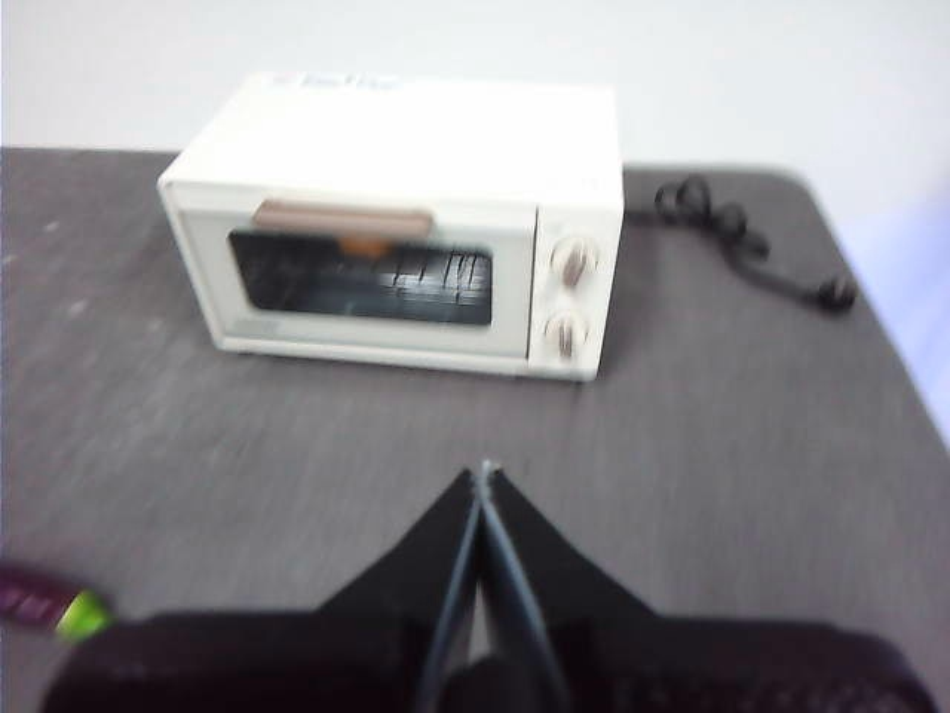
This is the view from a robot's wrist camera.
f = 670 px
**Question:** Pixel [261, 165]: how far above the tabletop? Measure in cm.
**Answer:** 20.3

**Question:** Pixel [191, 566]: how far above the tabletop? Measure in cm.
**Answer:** 0.0

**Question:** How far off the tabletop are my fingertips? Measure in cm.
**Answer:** 35.7

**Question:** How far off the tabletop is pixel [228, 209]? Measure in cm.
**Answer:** 17.7

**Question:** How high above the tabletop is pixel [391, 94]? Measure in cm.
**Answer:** 20.3

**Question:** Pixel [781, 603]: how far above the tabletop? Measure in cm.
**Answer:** 0.0

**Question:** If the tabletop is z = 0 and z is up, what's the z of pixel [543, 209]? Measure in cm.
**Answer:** 19.8

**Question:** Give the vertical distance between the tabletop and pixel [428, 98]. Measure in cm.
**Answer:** 20.3

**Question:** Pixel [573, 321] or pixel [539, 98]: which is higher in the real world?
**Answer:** pixel [539, 98]

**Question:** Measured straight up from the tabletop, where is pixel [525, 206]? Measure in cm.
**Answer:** 20.0

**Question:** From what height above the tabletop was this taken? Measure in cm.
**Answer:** 46.9

